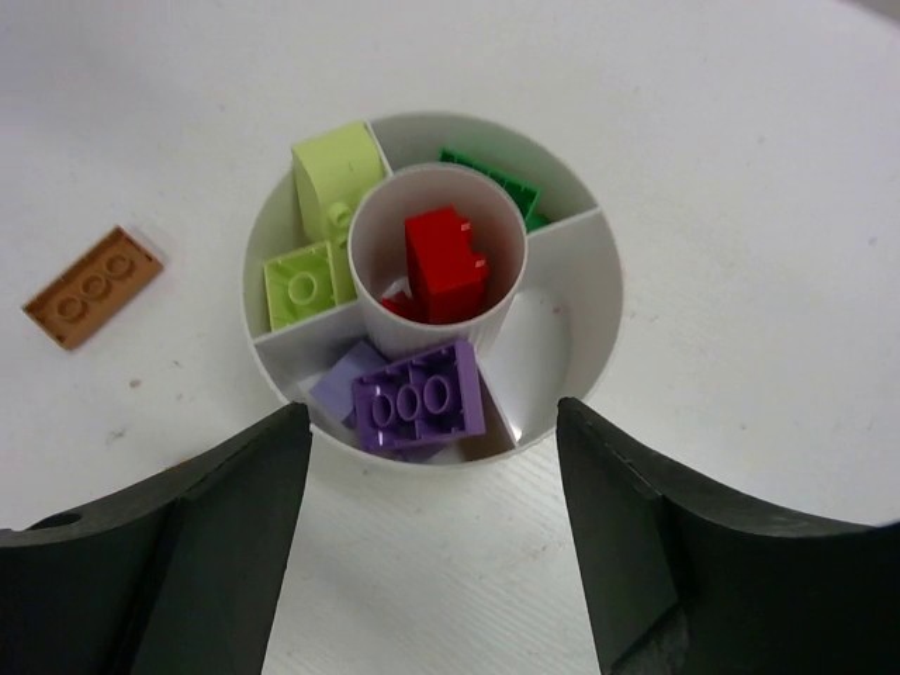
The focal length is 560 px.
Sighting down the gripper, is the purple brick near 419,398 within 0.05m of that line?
Yep
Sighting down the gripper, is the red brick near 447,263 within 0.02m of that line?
Yep
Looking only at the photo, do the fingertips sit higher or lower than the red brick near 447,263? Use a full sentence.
The fingertips are lower in the photo.
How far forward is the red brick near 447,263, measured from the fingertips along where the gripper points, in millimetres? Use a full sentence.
For the fingertips to be even with the red brick near 447,263, the arm must advance 67mm.
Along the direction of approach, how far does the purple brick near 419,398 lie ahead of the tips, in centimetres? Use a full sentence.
Along the gripper's pointing direction, the purple brick near 419,398 lies ahead of the fingertips by 3.0cm.
